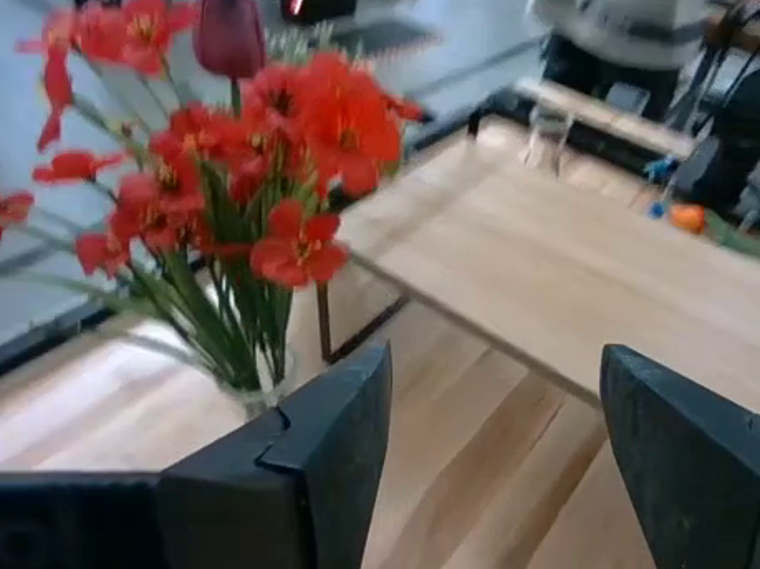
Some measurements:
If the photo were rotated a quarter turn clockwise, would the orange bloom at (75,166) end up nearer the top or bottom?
Top.
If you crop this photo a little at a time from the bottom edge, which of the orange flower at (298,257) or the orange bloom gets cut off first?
The orange flower.
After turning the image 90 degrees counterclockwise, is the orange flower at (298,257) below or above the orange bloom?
Above.
